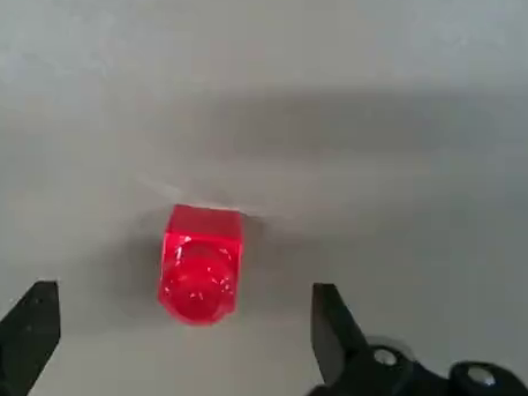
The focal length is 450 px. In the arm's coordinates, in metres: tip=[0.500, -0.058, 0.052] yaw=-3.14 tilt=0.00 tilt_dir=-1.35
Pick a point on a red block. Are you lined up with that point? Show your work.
Red block: pixel (202, 262)
Spot straight below the gripper: (189, 285)
Error right in the image ~ 0.004 m
Error up in the image ~ 0.007 m
Image right, in the arm's axes = (cos(yaw), sin(yaw)) = (cos(-3.14), sin(-3.14)) = (-1.000, -0.002)
Image up, in the arm's axes = (-sin(yaw), cos(yaw)) = (0.002, -1.000)
Move = error right * image right + error up * image up = 0.004 * (-1.000, -0.002) + 0.007 * (0.002, -1.000) = (-0.004, -0.007) m
New position = tip + move = (0.500, -0.058) + (-0.004, -0.007) = (0.496, -0.065) m
Distance to move = sqrt((-0.004)**2 + (-0.007)**2) = 0.008 m
Lined up (within 0.02 m)? 0.008 < 0.02, so yes
